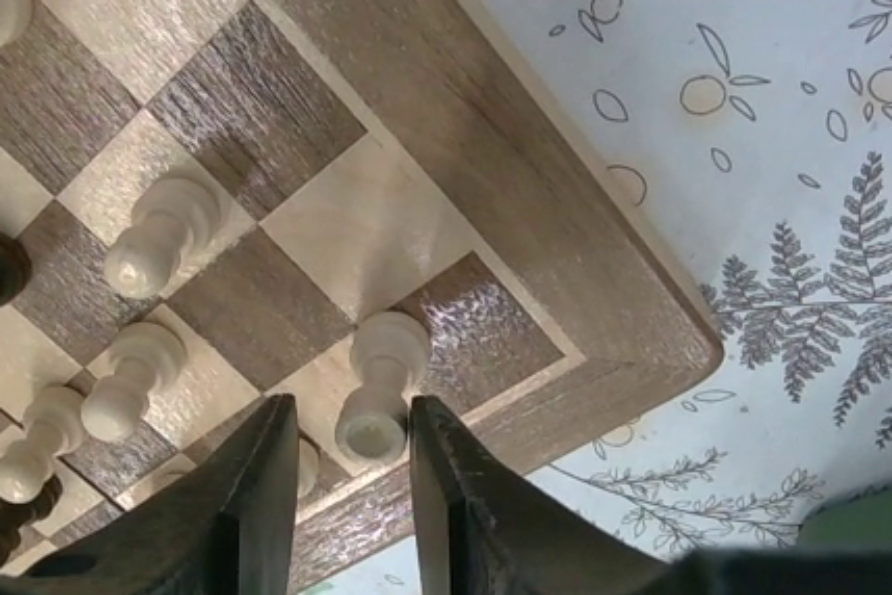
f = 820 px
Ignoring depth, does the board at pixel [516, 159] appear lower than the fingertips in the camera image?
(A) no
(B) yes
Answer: (A)
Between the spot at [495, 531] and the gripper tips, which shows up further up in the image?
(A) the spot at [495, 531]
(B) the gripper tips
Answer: (B)
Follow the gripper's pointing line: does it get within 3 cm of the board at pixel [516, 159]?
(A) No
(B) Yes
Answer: (A)
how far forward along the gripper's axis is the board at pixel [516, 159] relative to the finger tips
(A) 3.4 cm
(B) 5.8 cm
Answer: (A)
